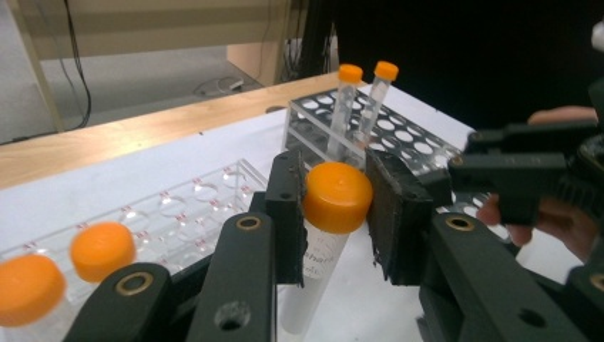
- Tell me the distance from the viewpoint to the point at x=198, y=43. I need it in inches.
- 59.4in
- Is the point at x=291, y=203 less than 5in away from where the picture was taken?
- yes
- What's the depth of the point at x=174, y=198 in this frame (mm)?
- 204mm
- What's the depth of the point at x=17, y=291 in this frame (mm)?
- 97mm
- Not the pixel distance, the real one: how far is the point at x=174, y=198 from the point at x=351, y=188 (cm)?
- 14.7cm
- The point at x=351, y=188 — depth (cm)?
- 9.6cm
